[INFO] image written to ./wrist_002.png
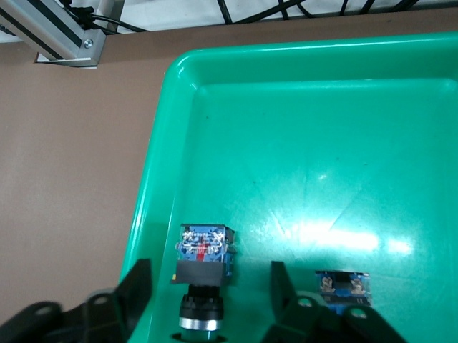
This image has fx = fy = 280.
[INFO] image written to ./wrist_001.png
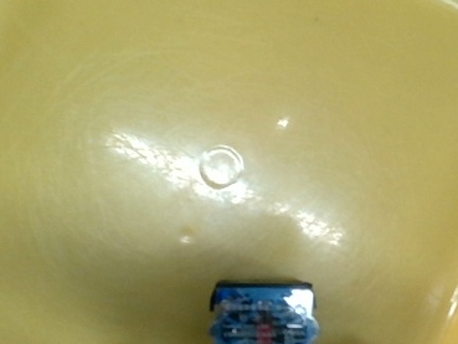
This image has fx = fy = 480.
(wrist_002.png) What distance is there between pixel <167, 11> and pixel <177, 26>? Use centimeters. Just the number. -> 2.8
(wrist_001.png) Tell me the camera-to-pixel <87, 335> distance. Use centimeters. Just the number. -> 18.4
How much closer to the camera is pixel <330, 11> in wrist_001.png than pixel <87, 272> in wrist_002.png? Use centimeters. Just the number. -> 3.7
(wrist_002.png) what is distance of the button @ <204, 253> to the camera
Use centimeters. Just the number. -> 18.5
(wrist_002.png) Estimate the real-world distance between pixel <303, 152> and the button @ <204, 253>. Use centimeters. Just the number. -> 10.8
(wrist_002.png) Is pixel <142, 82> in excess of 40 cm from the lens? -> No
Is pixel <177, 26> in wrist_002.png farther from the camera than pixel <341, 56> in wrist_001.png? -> Yes
